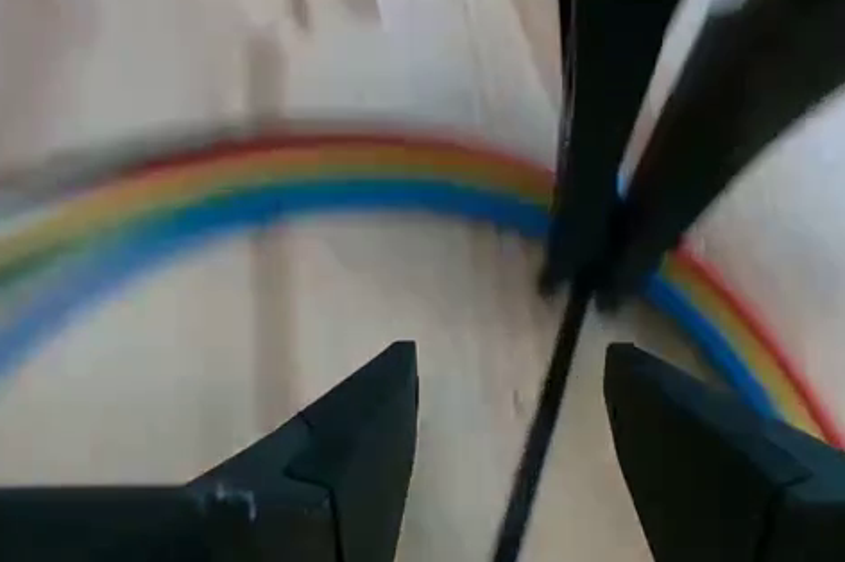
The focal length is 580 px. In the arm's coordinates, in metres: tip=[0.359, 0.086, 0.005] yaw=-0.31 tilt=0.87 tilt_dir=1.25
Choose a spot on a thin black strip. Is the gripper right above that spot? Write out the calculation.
Thin black strip: at (511, 534)
Going straight down, the gripper lands at: (511, 400)
Gap right in the picture ~ -0.001 m
Gap up in the picture ~ -0.028 m
Picture right, in the arm's axes = (cos(yaw), sin(yaw)) = (cos(-0.31), sin(-0.31)) = (0.952, -0.305)
Picture up, in the arm's axes = (-sin(yaw), cos(yaw)) = (0.305, 0.952)
Move = gap right * picture right + gap up * picture up = -0.001 * (0.952, -0.305) + (-0.028) * (0.305, 0.952) = (-0.009, -0.026) m
Target = tip + move = (0.359, 0.086) + (-0.009, -0.026) = (0.350, 0.060) m
Length of the move = sqrt((-0.009)**2 + (-0.026)**2) = 0.028 m
Lined up (within 0.02 m)? 0.028 >= 0.02, so no
